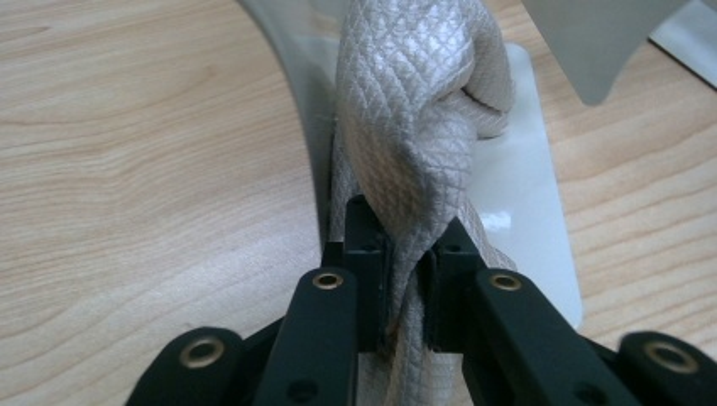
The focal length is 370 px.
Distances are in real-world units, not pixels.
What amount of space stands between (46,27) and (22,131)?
6.8 cm

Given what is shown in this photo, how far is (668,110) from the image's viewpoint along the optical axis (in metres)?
0.163

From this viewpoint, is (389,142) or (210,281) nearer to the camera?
(389,142)

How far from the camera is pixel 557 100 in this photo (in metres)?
0.165

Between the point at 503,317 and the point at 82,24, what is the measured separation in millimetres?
235

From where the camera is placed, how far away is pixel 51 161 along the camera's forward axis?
0.484ft

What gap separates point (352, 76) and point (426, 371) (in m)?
0.067

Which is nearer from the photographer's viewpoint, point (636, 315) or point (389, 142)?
point (389, 142)

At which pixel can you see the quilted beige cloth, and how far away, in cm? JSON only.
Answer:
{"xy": [415, 110], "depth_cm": 7.6}

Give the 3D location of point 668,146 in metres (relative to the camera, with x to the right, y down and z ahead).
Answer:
(0.131, -0.024, 0.154)

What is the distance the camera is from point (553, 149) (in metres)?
0.153

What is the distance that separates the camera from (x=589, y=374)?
4.9 centimetres

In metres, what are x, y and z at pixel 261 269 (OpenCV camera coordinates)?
(-0.034, 0.023, 0.128)

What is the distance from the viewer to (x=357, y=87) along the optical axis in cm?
7.7

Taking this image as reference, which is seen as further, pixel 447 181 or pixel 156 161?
pixel 156 161

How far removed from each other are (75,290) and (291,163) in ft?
0.285

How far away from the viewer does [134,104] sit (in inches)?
6.36

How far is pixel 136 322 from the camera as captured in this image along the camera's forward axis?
119 mm
